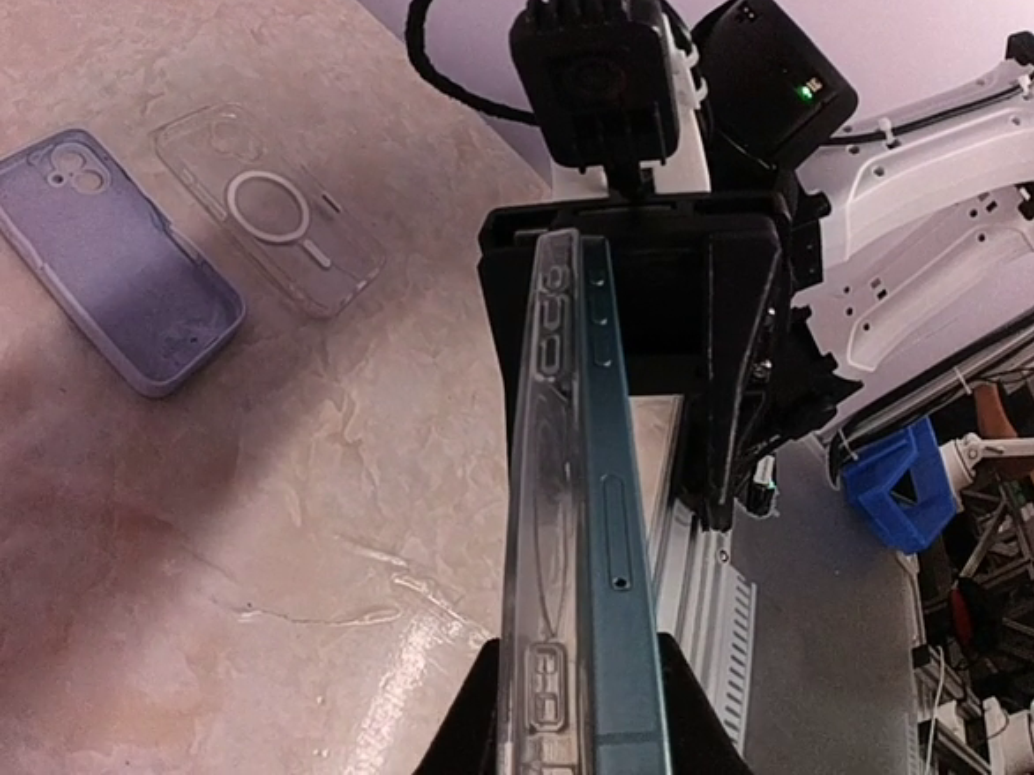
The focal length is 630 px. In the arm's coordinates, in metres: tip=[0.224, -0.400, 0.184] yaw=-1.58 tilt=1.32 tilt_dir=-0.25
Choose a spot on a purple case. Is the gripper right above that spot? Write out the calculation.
Purple case: at (138, 290)
Going straight down, the gripper lands at: (262, 730)
Offset right in the image: about -0.115 m
Offset up in the image: about 0.163 m
Image right, in the arm's axes = (cos(yaw), sin(yaw)) = (cos(-1.58), sin(-1.58)) = (-0.009, -1.000)
Image up, in the arm's axes = (-sin(yaw), cos(yaw)) = (1.000, -0.009)
Move = offset right * image right + offset up * image up = -0.115 * (-0.009, -1.000) + 0.163 * (1.000, -0.009) = (0.164, 0.114) m
New position = tip + move = (0.224, -0.400) + (0.164, 0.114) = (0.388, -0.286) m
Distance to move = sqrt(0.164^2 + 0.114^2) = 0.200 m
Lined up (within 0.02 m)? 0.200 >= 0.02, so no
